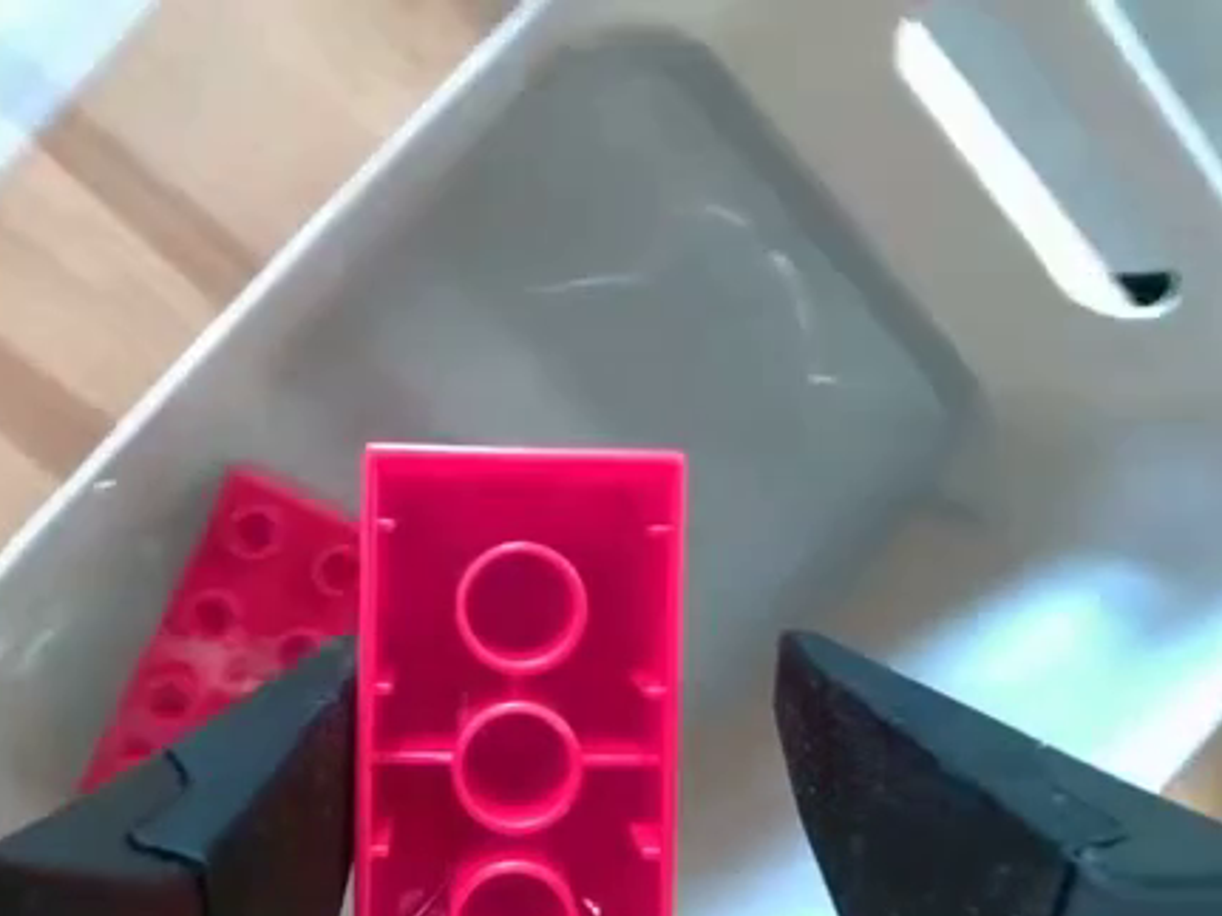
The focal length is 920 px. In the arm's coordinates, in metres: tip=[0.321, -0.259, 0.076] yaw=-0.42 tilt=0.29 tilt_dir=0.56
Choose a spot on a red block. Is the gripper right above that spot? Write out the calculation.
Red block: pixel (523, 721)
Spot straight below the gripper: (587, 668)
Gap right in the picture ≈ -0.011 m
Gap up in the picture ≈ 0.000 m
Picture right, in the arm's axes = (cos(yaw), sin(yaw)) = (cos(-0.42), sin(-0.42)) = (0.913, -0.408)
Picture up, in the arm's axes = (-sin(yaw), cos(yaw)) = (0.408, 0.913)
Move = gap right × picture right + gap up × picture up = -0.011 × (0.913, -0.408) + 0.000 × (0.408, 0.913) = (-0.010, 0.004) m
Goal = tip + move = (0.321, -0.259) + (-0.010, 0.004) = (0.311, -0.255) m
Distance to move = √((-0.010)² + 0.004²) = 0.011 m
Lined up (within 0.02 m)? 0.011 < 0.02, so yes
